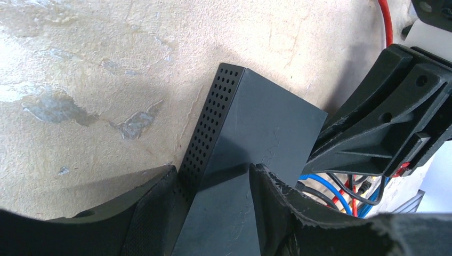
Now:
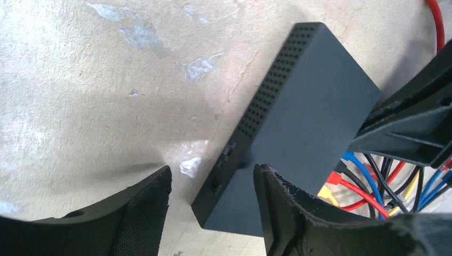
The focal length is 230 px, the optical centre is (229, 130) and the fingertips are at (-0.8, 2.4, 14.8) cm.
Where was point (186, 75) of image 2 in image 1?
[123, 134]
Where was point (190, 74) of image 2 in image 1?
[128, 132]
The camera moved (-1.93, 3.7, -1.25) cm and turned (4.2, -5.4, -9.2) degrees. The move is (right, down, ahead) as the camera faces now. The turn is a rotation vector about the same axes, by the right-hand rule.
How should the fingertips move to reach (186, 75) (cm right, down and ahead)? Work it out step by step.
Same point in image 1: (123, 134)
Lens distortion: small
Without the rotation = (123, 134) rotated by (-4.2, 5.4, 9.2) degrees = (147, 136)
Parallax in y = 136 − 75 = 61 px
Pixels from centre = 136 − 130 = 6 px
Depth = (focal length × move down − pixels from centre × move ahead) / parallax = (230 × 3.7 − 6 × (-1.25)) / 61 = (851 − (-7.5)) / 61 = 858.5 / 61 = 14.1 cm
Right of the camera = (x − centre x) × depth / focal length = (186 − 229) × 14.1 / 230 = -2.6 cm
Down from the camera = (y − centre y) × depth / focal length = (75 − 130) × 14.1 / 230 = -3.4 cm
Offset = (right, down, depth) − fingertips = (-2.6, -3.4, 14.1) − (-0.8, 2.4, 14.8) = (-1.8, -5.8, -0.7) cm
Between the fingers? no
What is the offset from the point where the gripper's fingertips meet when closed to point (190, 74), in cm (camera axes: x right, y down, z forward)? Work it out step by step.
Same point in image 1: (128, 132)
Lens distortion: small
Without the rotation = (128, 132) rotated by (-4.2, 5.4, 9.2) degrees = (152, 135)
Parallax in y = 135 − 74 = 61 px
Pixels from centre = 135 − 130 = 5 px
Depth = (focal length × move down − pixels from centre × move ahead) / parallax = (230 × 3.7 − 5 × (-1.25)) / 61 = (851 − (-6.25)) / 61 = 857.25 / 61 = 14.1 cm
Right of the camera = (x − centre x) × depth / focal length = (190 − 229) × 14.1 / 230 = -2.4 cm
Down from the camera = (y − centre y) × depth / focal length = (74 − 130) × 14.1 / 230 = -3.4 cm
Offset = (right, down, depth) − fingertips = (-2.4, -3.4, 14.1) − (-0.8, 2.4, 14.8) = (-1.6, -5.8, -0.7) cm
Between the fingers? no
